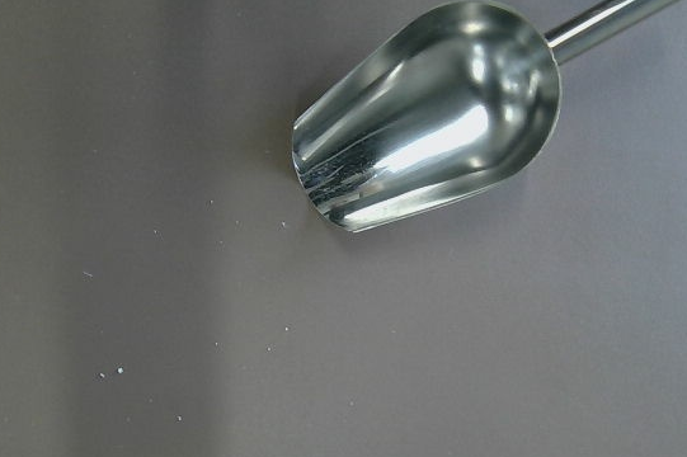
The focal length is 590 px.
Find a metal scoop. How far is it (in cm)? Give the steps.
Pixel: (437, 111)
Edge pixels: (448, 4), (549, 138)
Apparent size = sqrt((549 - 448)**2 + (138 - 4)**2) = 168 px
Physical size ~ 8.8 cm
Depth = focal length * physical size / apparent size = 590 * 8.8 / 168 = 30.9 cm
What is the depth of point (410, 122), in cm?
32.4
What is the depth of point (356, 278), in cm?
35.6
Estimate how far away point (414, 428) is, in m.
0.368
